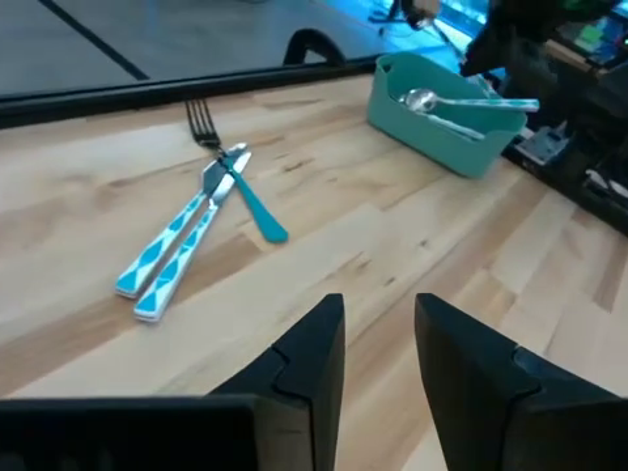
Looking at the spot at pixel (394, 355) and the spot at pixel (263, 168), the camera sits closer to the spot at pixel (394, 355).
From the camera's viewpoint, the closer of the spot at pixel (11, 33) and the spot at pixel (335, 139) is the spot at pixel (335, 139).
Between the spot at pixel (459, 419) and the spot at pixel (530, 106), the one that comes first in depth is the spot at pixel (459, 419).
Measured from the camera, the spot at pixel (487, 234) is 47.0 cm away.
